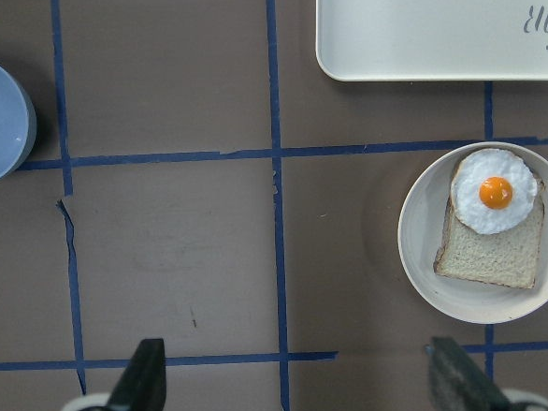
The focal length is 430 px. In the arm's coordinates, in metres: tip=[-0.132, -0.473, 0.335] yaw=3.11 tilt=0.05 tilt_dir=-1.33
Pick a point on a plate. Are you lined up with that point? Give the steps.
Plate: at (472, 301)
Spot straight below the gripper: (274, 226)
Offset right in the image ~ 0.224 m
Offset up in the image ~ -0.087 m
Image right, in the arm's axes = (cos(yaw), sin(yaw)) = (cos(3.11), sin(3.11)) = (-1.000, 0.032)
Image up, in the arm's axes = (-sin(yaw), cos(yaw)) = (-0.032, -1.000)
Move = offset right * image right + offset up * image up = 0.224 * (-1.000, 0.032) + (-0.087) * (-0.032, -1.000) = (-0.221, 0.094) m
New position = tip + move = (-0.132, -0.473) + (-0.221, 0.094) = (-0.353, -0.379) m
Distance to move = sqrt((-0.221)**2 + 0.094**2) = 0.240 m
Lined up (within 0.02 m)? 0.240 >= 0.02, so no
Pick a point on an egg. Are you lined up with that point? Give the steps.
Egg: at (493, 186)
Spot straight below the gripper: (274, 226)
Offset right in the image ~ 0.231 m
Offset up in the image ~ 0.045 m
Image right, in the arm's axes = (cos(yaw), sin(yaw)) = (cos(3.11), sin(3.11)) = (-1.000, 0.032)
Image up, in the arm's axes = (-sin(yaw), cos(yaw)) = (-0.032, -1.000)
Move = offset right * image right + offset up * image up = 0.231 * (-1.000, 0.032) + 0.045 * (-0.032, -1.000) = (-0.232, -0.038) m
New position = tip + move = (-0.132, -0.473) + (-0.232, -0.038) = (-0.364, -0.511) m
Distance to move = sqrt((-0.232)**2 + (-0.038)**2) = 0.235 m
Lined up (within 0.02 m)? 0.235 >= 0.02, so no
